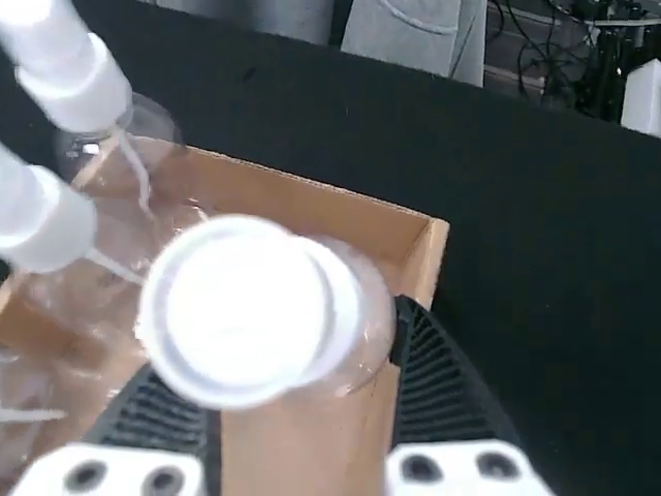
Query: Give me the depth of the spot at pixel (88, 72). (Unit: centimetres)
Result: Maybe 12.4cm.
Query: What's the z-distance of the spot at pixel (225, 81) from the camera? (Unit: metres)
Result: Somewhere near 0.277m.
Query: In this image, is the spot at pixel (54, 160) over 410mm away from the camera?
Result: Nope
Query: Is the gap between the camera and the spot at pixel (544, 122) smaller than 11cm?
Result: Nope
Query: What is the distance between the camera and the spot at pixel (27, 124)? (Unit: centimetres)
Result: The camera is 26.6cm from the spot at pixel (27, 124).
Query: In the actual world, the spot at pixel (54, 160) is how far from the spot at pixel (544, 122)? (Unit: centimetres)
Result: Roughly 27.2cm in a straight line.
